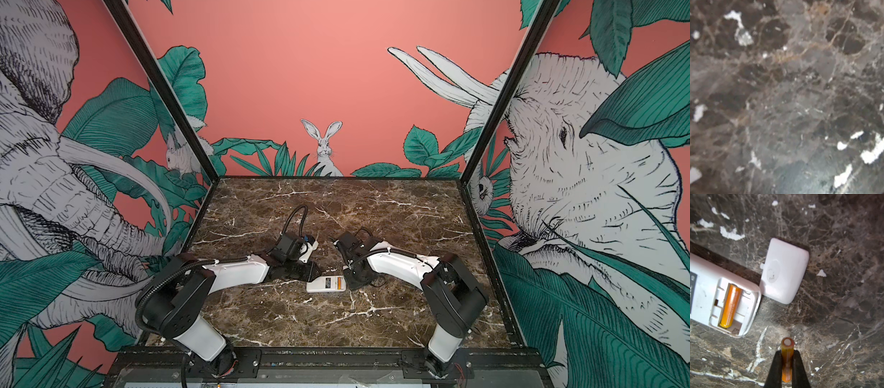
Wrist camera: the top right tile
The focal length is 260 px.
The camera is separated from the spot at (x=698, y=104) by 0.09 metres.
The camera is separated from the spot at (x=776, y=30) by 0.10 metres.
The camera is separated from the spot at (x=716, y=98) by 0.09 metres.
The camera is separated from the spot at (x=824, y=137) by 0.11 metres.
The camera is separated from the spot at (x=848, y=26) by 0.11 metres.
The camera is separated from the spot at (x=713, y=59) by 0.09 metres.
